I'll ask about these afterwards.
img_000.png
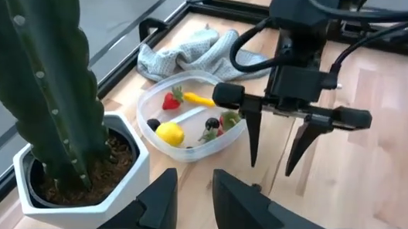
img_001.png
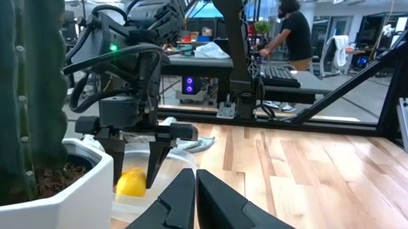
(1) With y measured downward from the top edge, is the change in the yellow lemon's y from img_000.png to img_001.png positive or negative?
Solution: positive
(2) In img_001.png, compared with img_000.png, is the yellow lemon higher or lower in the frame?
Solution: lower
